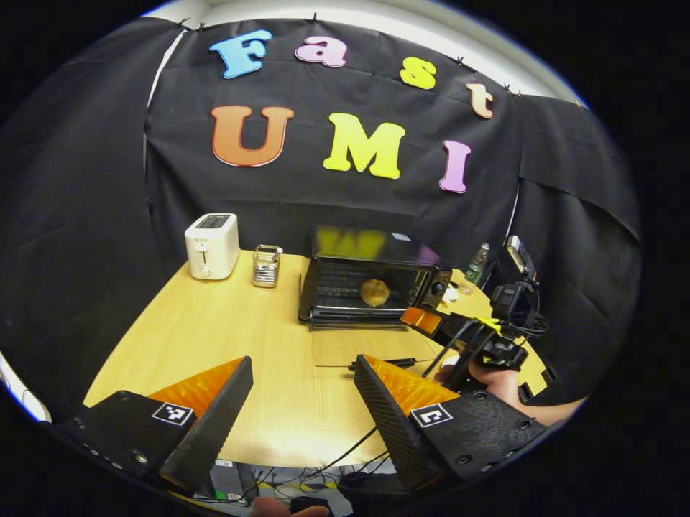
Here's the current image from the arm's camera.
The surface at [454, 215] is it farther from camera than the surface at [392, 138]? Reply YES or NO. YES
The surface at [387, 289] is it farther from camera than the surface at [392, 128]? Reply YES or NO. NO
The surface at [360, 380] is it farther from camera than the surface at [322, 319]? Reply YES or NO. NO
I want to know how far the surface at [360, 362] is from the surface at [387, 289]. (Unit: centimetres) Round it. 40
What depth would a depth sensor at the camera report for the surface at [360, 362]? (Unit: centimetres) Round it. 14
